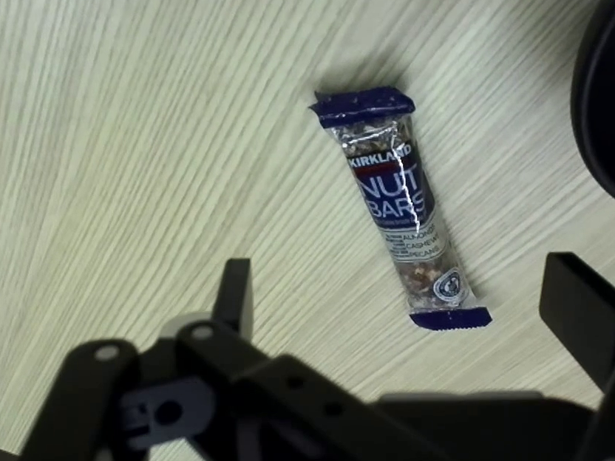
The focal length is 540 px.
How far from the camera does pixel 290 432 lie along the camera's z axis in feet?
0.279

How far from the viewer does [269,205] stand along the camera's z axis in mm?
297

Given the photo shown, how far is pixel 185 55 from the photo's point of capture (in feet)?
0.813

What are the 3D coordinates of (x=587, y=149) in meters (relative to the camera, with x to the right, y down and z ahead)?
(0.097, -0.028, 0.188)

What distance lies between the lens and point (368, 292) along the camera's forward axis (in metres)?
0.330

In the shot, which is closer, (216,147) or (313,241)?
(216,147)

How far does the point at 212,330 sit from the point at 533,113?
7.76 inches

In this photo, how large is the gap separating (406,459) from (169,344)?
0.206ft

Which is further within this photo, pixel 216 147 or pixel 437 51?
pixel 216 147

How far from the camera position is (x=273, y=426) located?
89 millimetres

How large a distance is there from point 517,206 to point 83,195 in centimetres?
23.9

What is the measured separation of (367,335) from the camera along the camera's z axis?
1.163ft

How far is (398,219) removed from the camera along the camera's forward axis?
0.265 meters

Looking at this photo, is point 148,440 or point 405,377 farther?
point 405,377

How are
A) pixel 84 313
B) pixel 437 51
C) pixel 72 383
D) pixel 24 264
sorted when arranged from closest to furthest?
pixel 72 383 < pixel 437 51 < pixel 24 264 < pixel 84 313

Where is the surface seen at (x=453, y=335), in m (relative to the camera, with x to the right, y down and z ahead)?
(0.092, 0.067, 0.346)

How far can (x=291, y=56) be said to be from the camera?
24.3cm

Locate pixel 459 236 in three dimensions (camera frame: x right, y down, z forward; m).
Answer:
(0.083, 0.003, 0.296)

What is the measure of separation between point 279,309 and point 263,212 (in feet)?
0.256

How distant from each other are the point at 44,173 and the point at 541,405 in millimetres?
286

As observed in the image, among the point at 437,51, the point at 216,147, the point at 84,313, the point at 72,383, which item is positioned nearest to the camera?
the point at 72,383

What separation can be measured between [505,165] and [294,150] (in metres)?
0.104

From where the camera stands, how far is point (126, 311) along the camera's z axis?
36.7 centimetres
